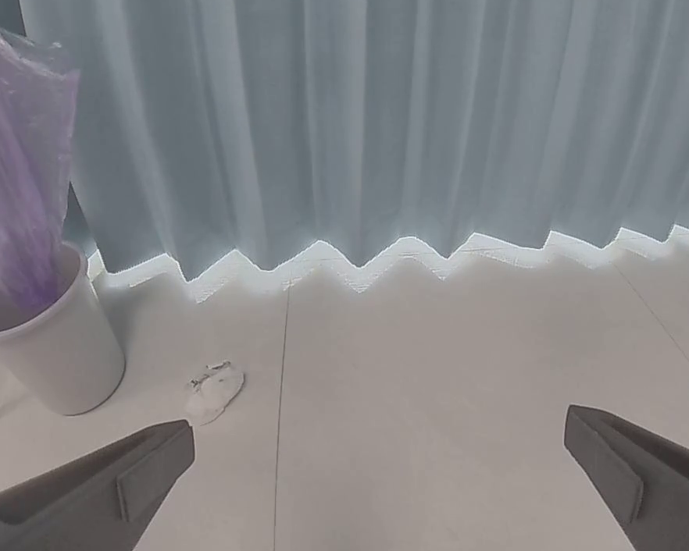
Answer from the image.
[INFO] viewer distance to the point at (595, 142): 71.4 cm
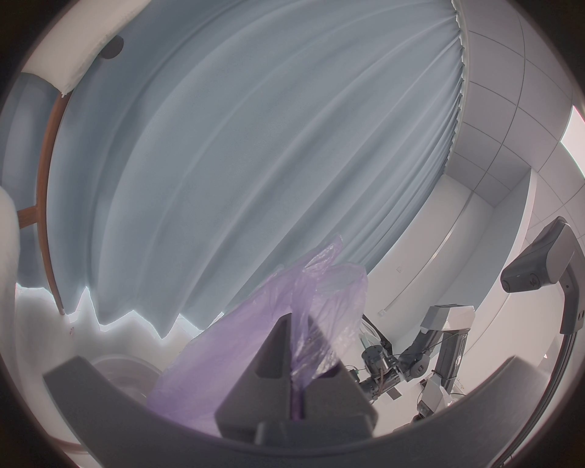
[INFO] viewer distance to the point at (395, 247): 212.2 cm
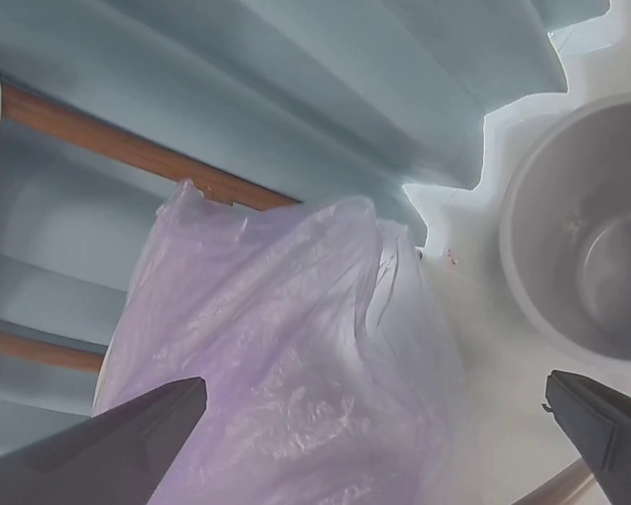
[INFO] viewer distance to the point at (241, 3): 27.5 cm
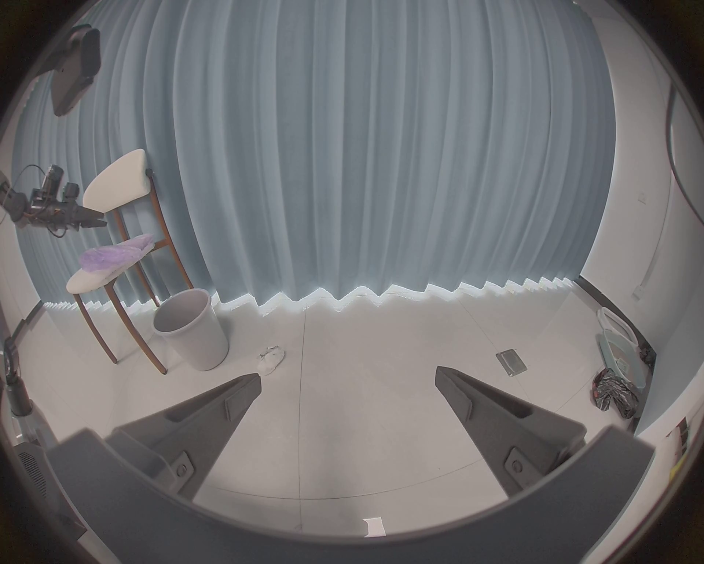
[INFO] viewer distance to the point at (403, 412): 49.1 cm
